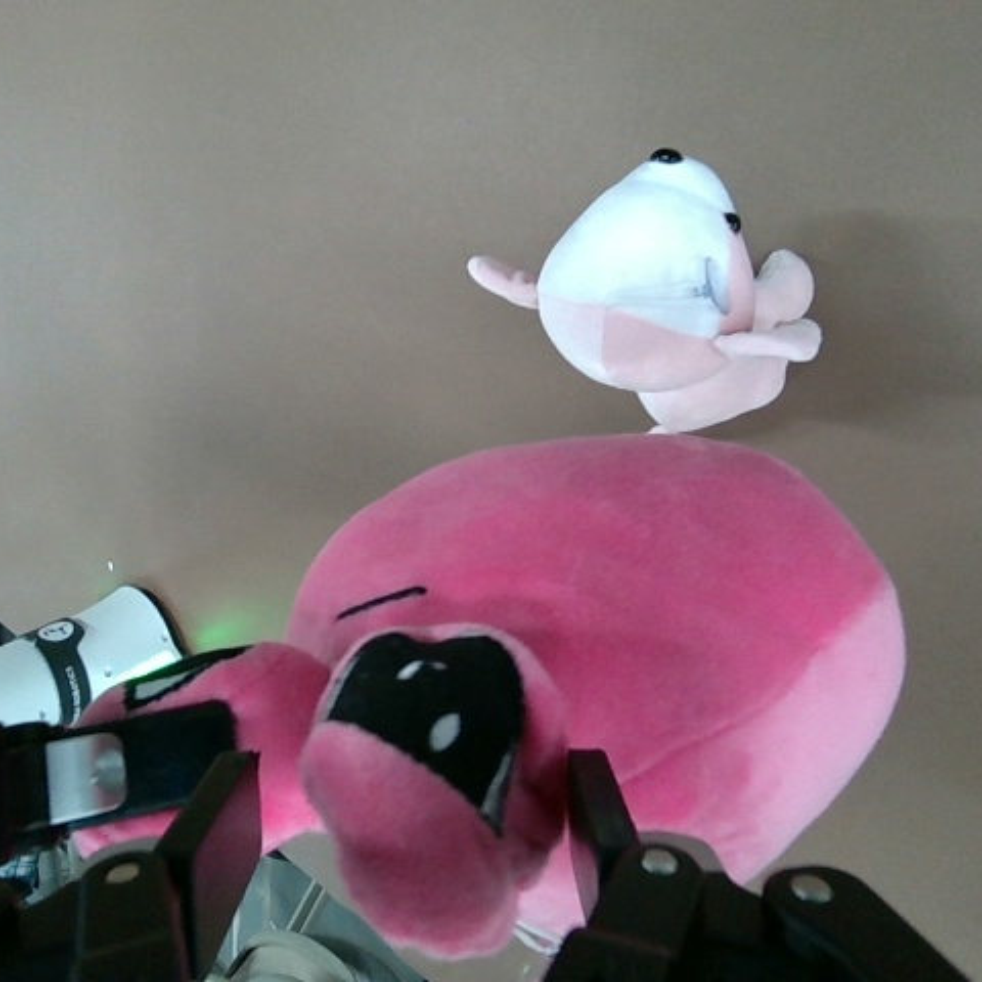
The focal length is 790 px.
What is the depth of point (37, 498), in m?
1.125
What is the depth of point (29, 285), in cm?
98.9
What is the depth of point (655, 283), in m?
0.349
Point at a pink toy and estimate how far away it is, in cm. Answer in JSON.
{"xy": [651, 301], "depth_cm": 35.1}
